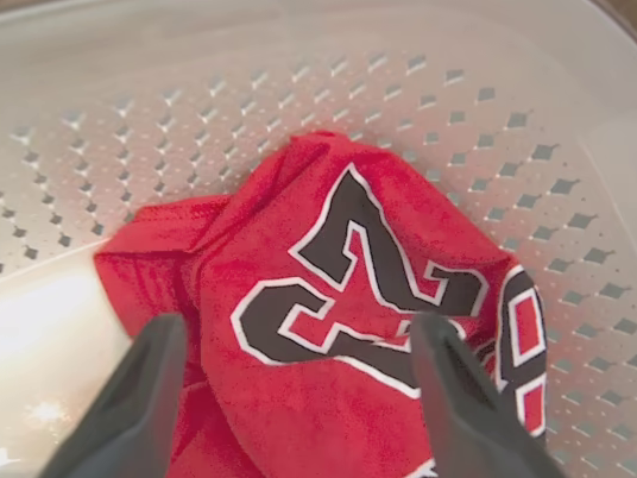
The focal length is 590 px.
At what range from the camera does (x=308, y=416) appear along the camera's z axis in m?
0.162

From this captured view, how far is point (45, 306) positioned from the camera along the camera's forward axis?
21.8 centimetres

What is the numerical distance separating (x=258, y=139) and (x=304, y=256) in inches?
1.75

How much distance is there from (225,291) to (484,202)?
0.095m

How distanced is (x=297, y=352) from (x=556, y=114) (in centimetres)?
10.3

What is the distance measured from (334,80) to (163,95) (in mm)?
55

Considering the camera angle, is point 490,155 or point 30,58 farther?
point 490,155

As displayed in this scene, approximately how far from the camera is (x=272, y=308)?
0.182m

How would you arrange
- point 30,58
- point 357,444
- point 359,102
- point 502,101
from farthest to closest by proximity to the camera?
point 359,102, point 502,101, point 357,444, point 30,58

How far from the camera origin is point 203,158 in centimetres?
20.0

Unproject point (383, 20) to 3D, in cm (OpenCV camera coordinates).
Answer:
(1.9, -6.2, 17.0)

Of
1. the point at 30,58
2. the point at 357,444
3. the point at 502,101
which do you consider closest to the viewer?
the point at 30,58

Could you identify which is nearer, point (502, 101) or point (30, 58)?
point (30, 58)

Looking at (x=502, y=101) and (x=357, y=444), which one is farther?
(x=502, y=101)

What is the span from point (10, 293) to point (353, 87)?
0.146m

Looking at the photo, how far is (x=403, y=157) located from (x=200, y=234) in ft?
0.254

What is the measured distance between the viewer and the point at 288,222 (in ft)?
0.623

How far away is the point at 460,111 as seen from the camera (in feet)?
0.623

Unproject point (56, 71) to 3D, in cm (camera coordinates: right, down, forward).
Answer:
(-6.2, -3.9, 14.0)

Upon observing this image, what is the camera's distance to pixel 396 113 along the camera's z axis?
202mm

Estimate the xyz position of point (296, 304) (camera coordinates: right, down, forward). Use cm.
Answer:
(-0.7, 2.1, 18.4)

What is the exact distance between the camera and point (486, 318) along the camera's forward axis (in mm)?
188

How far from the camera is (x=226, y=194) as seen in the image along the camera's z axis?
0.705 feet
